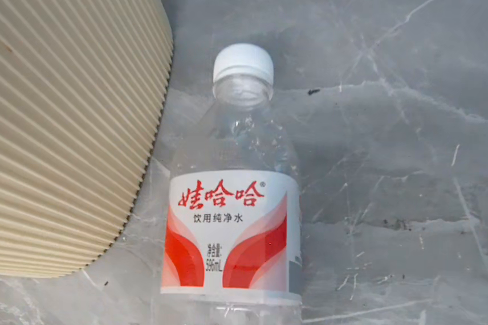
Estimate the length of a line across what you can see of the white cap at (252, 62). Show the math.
Real size ≈ 3.0 cm
Edge pixels: (214, 61), (273, 64)
Size in the image = sqrt((273 - 214)^2 + (64 - 61)^2) = 59 px
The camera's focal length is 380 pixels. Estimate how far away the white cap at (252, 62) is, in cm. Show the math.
Distance from the camera = focal length * real size / size in the image = 380 * 3.0 / 59 = 19.3 cm
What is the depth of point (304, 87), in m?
0.232
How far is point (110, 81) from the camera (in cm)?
18.8
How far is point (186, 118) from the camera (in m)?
0.245
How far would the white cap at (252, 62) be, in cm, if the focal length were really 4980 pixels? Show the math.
Distance from the camera = focal length * real size / size in the image = 4980 * 3.0 / 59 = 253.2 cm
